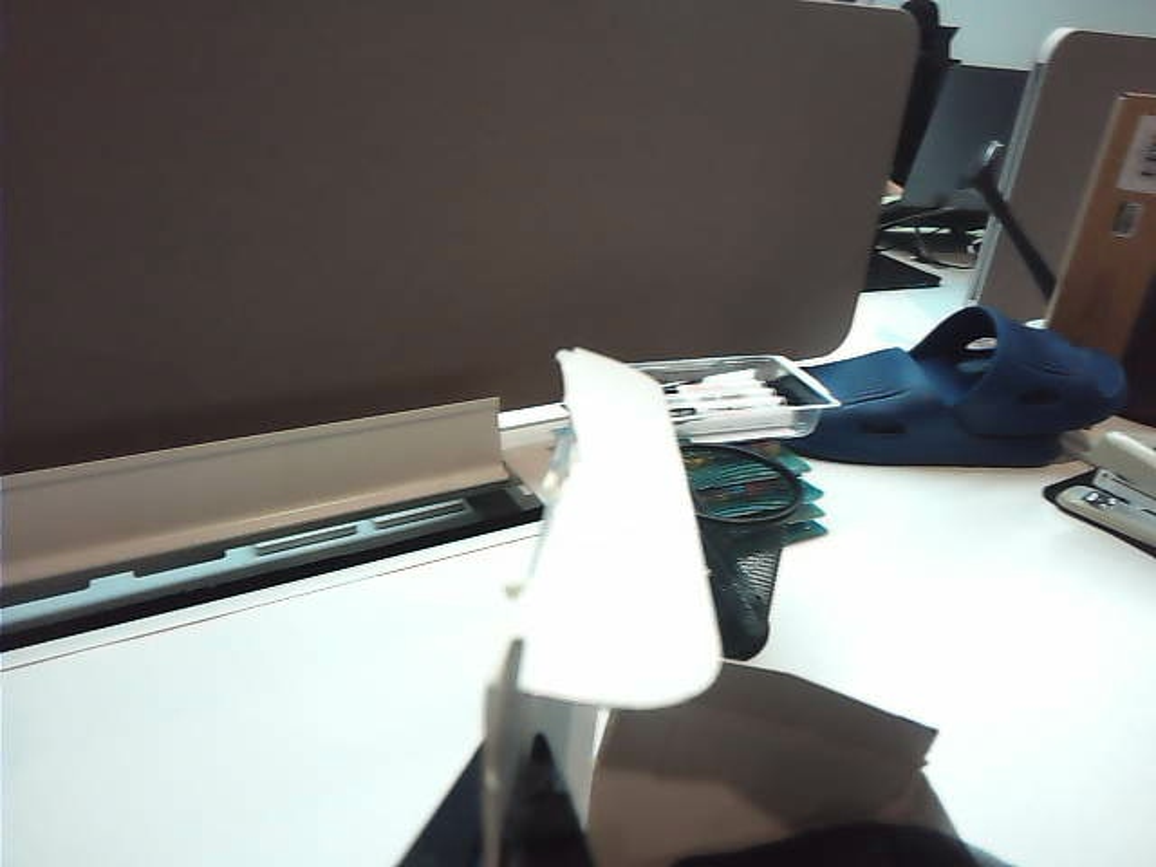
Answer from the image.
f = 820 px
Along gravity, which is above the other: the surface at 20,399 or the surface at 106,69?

the surface at 106,69

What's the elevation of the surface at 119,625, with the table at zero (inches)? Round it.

approximately 0in

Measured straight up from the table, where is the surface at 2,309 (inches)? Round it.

approximately 6in

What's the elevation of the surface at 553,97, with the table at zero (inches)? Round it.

approximately 11in

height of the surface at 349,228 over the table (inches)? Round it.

approximately 7in

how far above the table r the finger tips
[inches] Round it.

approximately 10in

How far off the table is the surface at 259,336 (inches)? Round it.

approximately 4in

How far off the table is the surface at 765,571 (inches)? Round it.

approximately 2in

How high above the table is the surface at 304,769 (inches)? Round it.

approximately 0in

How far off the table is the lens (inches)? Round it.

approximately 13in

